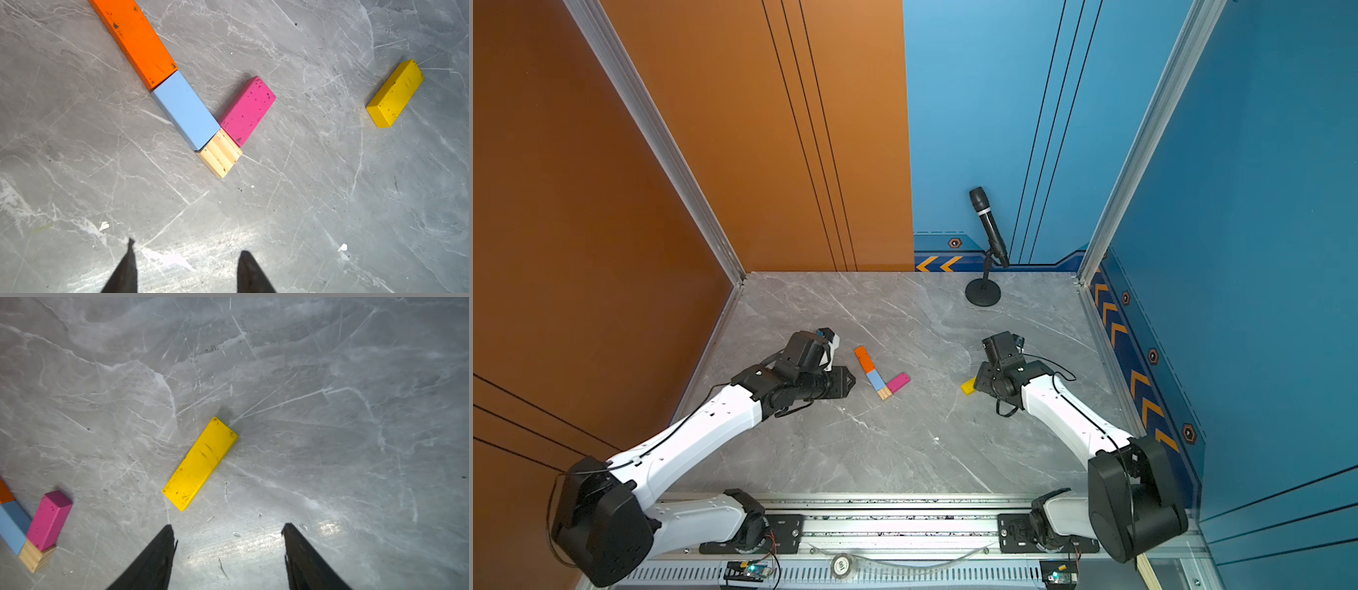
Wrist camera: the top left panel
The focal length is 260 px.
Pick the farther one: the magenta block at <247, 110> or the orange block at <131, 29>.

the magenta block

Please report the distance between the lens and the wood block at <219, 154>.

22.5 cm

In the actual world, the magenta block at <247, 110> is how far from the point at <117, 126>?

11.5 cm

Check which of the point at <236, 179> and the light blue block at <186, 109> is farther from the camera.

the point at <236, 179>

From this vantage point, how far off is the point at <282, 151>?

27.5 cm

